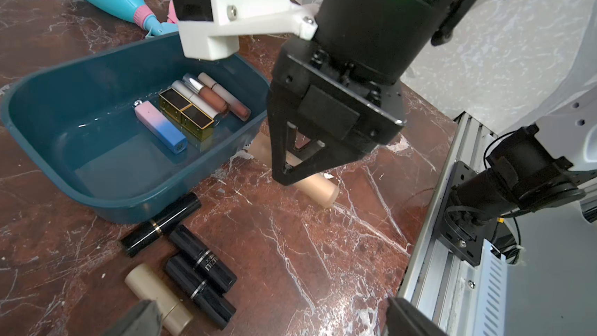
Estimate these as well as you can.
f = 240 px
[request] Is the storage box near (57, 89) sitting left or right of the fingertips?
a: left
b: right
[reply] a
[request] In the hand cam, gripper up or down to aim squarely at the storage box near (57, 89)?
a: down
b: up
[reply] b
[request] How far must I push the gripper forward so the fingertips line up with the storage box near (57, 89)?
a: 4.3 inches
b: 1.6 inches
c: 2.6 inches
d: 7.2 inches
[reply] d
